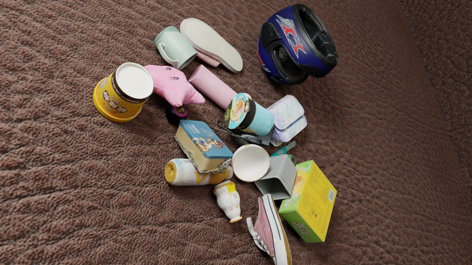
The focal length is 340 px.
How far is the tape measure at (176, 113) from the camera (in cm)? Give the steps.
Edges: (165, 113), (187, 113)
True size across the line of sight ≈ 6.0 cm
Size in pixels = 187 - 165 = 22 px
Depth = focal length · true size / size in pixels = 340 · 6.0 / 22 = 92.7 cm
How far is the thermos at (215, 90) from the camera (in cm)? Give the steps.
Edges: (193, 71), (231, 101)
True size across the line of sight ≈ 14.6 cm
Size in pixels = √((231 - 193)² + (101 - 71)²) = 48 px
Depth = focal length · true size / size in pixels = 340 · 14.6 / 48 = 103.4 cm
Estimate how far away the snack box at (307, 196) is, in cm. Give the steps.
Edges: (316, 164), (298, 235)
True size across the line of sight ≈ 22.8 cm
Size in pixels = √((316 - 298)² + (235 - 164)²) = 73 px
Depth = focal length · true size / size in pixels = 340 · 22.8 / 73 = 106.2 cm
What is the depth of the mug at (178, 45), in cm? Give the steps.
Edges: (160, 31), (188, 64)
True size across the line of sight ≈ 12.1 cm
Size in pixels = √((188 - 160)² + (64 - 31)²) = 43 px
Depth = focal length · true size / size in pixels = 340 · 12.1 / 43 = 95.7 cm
